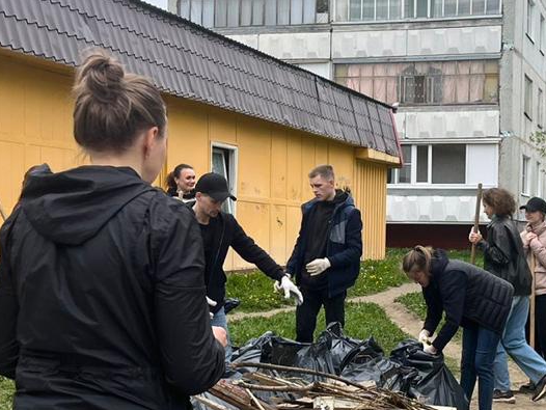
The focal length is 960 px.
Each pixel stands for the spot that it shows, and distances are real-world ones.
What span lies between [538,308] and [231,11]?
89.5 ft

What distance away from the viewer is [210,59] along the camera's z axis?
17464 millimetres

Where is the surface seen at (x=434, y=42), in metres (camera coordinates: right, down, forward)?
(5.56, -5.60, 32.78)

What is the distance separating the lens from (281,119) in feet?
64.8

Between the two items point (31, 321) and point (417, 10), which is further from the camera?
point (417, 10)

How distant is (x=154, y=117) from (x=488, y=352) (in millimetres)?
5683

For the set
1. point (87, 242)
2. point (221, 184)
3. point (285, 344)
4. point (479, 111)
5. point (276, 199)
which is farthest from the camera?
point (479, 111)

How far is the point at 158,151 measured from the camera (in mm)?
2467

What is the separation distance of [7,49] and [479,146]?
22.6 m

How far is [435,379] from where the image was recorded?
7.64 meters

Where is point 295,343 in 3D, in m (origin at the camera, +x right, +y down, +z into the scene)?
(0.21, 1.25, 8.68)

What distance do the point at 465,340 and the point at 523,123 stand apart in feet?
89.0

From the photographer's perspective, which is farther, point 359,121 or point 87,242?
point 359,121

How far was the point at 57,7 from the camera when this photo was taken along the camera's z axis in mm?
13423

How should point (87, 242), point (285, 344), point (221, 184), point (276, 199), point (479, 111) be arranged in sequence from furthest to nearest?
point (479, 111), point (276, 199), point (285, 344), point (221, 184), point (87, 242)

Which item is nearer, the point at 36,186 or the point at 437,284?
the point at 36,186

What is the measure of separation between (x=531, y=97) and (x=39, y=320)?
114 ft

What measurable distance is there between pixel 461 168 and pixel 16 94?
2166 centimetres

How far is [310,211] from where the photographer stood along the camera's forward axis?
9133 millimetres

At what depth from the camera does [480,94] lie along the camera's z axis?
32286 mm

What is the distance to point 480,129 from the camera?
105 feet

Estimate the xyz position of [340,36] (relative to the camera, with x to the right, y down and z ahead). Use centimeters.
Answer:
(242, -589, 3385)

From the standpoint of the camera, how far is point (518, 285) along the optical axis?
8.86 meters
